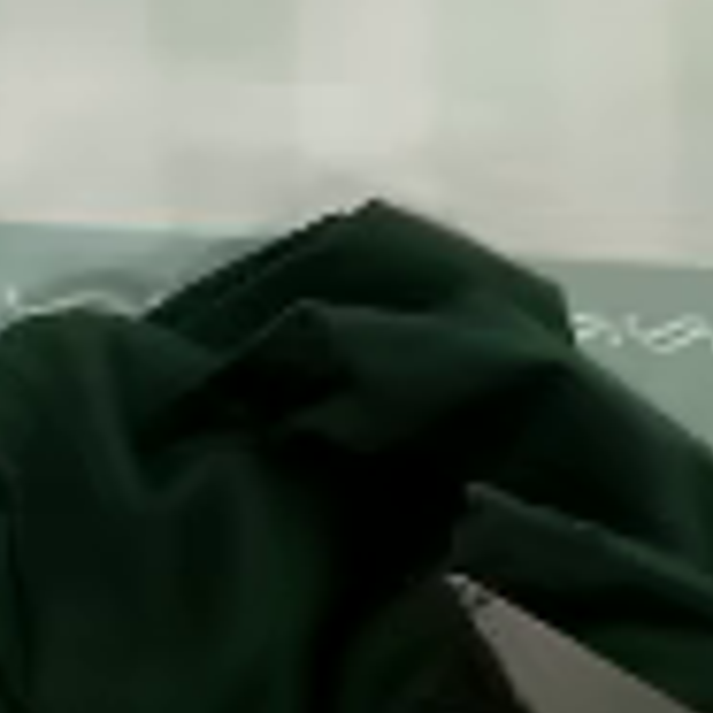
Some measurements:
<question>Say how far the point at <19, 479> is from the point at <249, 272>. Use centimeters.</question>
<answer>7.9 centimetres</answer>
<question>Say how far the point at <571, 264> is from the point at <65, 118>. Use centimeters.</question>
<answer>14.2 centimetres</answer>
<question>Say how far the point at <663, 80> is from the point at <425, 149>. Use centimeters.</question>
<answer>8.1 centimetres</answer>
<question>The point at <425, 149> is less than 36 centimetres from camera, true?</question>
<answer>No</answer>
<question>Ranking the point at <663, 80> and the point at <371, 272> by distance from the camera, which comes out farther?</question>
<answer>The point at <663, 80></answer>
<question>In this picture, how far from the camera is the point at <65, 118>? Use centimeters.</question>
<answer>40.3 centimetres</answer>
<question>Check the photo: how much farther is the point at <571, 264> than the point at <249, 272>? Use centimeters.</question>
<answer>6.4 centimetres</answer>
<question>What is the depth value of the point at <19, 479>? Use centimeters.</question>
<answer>36.1 centimetres</answer>
